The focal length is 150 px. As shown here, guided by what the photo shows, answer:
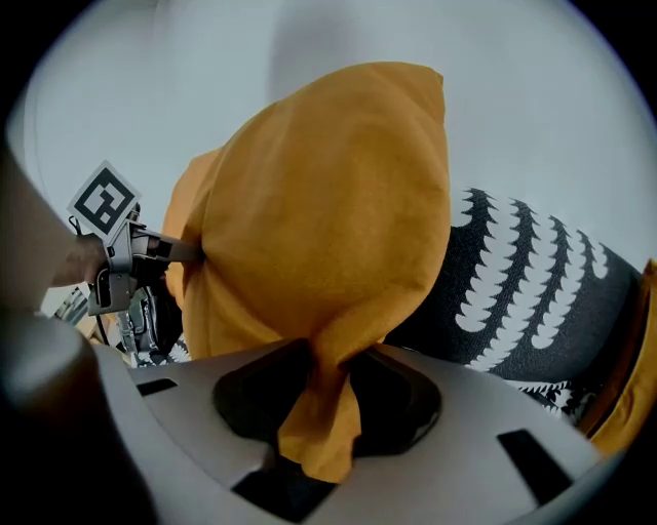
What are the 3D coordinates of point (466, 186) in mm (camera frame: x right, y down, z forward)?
(179, -103, 151)

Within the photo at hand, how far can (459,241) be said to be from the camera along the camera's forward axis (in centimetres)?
15.2

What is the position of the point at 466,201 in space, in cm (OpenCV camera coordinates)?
(16.8, -7.7, 14.6)

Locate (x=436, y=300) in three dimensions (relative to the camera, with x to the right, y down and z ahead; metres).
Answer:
(0.139, 0.047, 0.176)

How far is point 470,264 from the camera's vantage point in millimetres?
149

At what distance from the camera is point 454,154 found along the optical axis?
148 mm

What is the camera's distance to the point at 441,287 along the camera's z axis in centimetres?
17.1

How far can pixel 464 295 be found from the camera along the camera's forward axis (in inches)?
6.19

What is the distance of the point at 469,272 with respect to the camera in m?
0.15

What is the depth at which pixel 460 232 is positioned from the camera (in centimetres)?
15.1

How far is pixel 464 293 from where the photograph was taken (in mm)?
157

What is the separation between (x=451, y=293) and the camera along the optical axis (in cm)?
16.6
